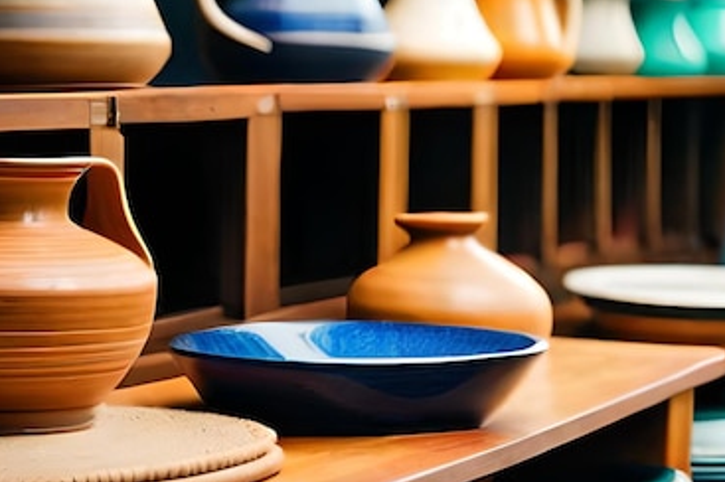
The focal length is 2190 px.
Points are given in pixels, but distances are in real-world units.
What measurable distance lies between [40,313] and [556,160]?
1645mm

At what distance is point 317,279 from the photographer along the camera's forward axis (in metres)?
2.84

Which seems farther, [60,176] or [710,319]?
[710,319]

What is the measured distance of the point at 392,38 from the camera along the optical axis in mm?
2497

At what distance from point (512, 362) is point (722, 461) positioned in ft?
2.69

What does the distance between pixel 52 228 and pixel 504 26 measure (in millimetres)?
1240

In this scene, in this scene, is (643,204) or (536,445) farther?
(643,204)

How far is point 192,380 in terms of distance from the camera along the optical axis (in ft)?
6.37

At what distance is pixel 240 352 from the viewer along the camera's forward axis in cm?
203

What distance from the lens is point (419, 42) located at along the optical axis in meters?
2.67

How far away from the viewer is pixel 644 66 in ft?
11.1

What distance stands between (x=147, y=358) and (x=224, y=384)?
1.11 feet

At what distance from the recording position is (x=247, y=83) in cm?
242

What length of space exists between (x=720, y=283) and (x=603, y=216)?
0.38 metres

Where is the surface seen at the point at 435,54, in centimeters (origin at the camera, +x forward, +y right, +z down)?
(268, 9, -23)

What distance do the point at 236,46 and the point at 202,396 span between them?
21.5 inches

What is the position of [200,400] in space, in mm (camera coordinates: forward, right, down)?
(2029, -149, 147)

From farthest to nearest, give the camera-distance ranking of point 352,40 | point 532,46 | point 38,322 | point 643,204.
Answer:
1. point 643,204
2. point 532,46
3. point 352,40
4. point 38,322

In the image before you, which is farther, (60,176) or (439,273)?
(439,273)

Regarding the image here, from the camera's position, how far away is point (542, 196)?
319 cm

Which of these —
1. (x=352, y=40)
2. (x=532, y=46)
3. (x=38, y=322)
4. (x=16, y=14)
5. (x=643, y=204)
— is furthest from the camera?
(x=643, y=204)

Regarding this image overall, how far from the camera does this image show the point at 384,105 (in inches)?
101

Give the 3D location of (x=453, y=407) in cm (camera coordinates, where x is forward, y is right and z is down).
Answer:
(190, 8, 14)
